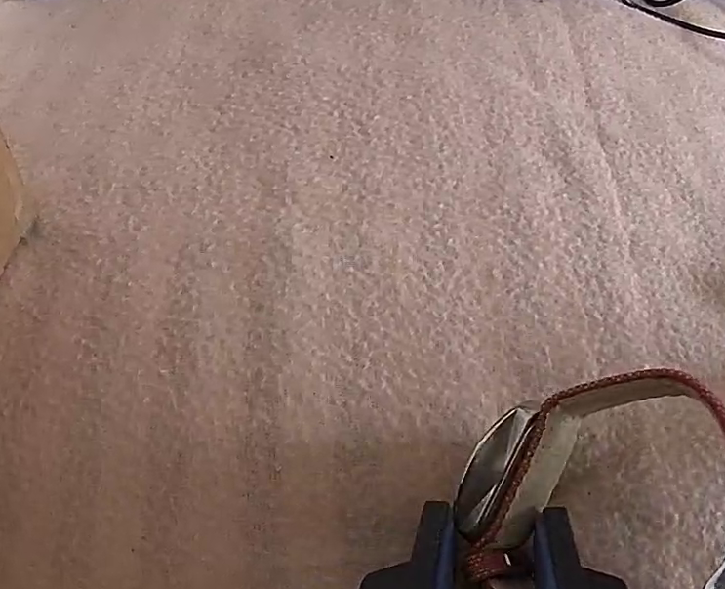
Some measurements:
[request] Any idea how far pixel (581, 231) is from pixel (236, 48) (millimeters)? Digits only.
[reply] 137
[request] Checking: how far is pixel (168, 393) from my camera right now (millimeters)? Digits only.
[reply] 130
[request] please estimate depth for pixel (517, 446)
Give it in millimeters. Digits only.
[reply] 110
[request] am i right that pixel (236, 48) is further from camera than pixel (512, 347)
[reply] Yes
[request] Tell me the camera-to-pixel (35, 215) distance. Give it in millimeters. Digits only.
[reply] 158
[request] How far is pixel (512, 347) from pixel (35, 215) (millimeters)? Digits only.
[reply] 140
